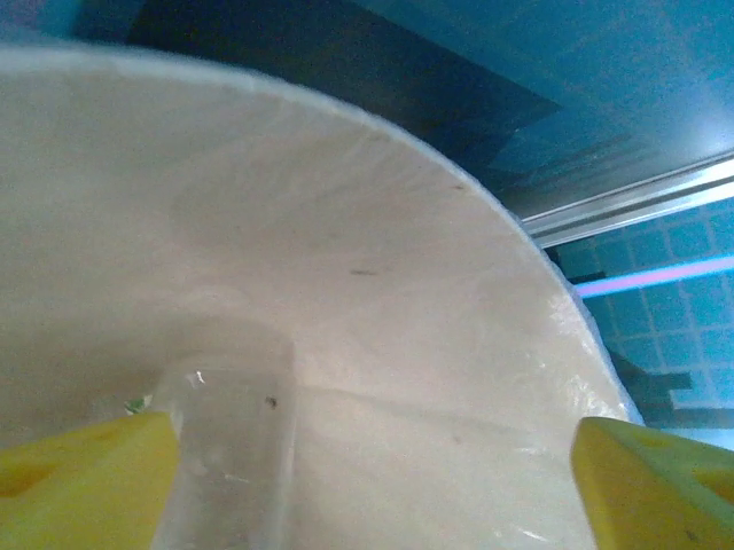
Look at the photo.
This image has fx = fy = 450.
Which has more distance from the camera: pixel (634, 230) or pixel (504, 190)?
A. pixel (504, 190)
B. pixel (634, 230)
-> B
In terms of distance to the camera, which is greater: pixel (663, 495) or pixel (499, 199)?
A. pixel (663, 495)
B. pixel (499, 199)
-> B
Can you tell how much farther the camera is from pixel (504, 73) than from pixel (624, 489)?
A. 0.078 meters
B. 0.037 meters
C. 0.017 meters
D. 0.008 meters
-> A
